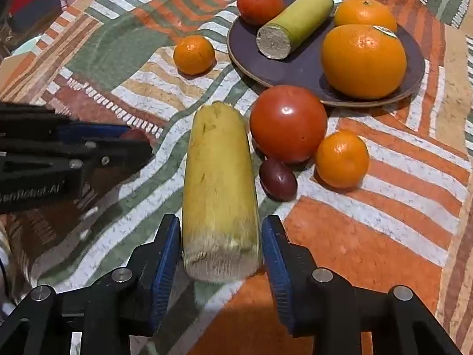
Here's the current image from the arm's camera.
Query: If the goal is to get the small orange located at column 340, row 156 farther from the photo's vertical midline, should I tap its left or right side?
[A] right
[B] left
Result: B
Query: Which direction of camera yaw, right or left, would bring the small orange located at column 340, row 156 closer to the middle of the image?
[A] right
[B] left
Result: A
